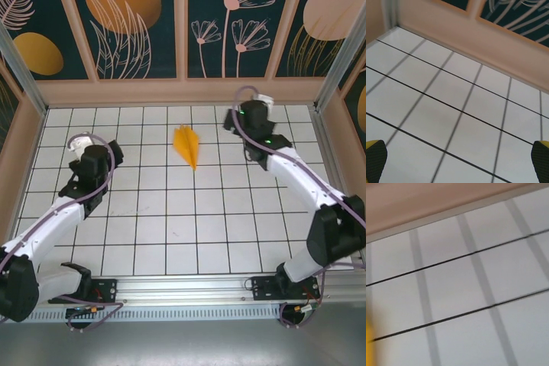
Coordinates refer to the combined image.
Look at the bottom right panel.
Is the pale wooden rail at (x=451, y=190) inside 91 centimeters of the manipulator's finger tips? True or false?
true
